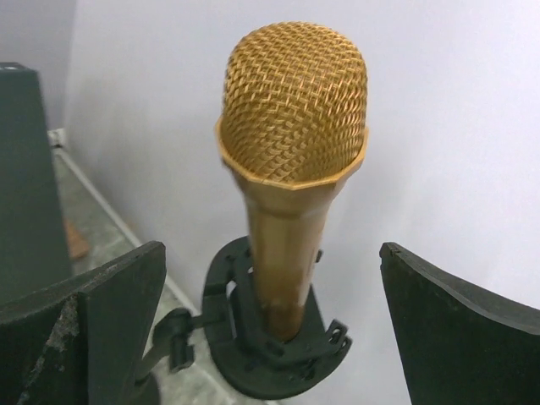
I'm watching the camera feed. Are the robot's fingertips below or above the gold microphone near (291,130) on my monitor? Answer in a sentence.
The robot's fingertips appear below the gold microphone near (291,130) in the picture.
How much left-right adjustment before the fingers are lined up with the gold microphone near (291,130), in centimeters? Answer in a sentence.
The lateral move that lines the hand up with the gold microphone near (291,130) is 0.8 cm right.
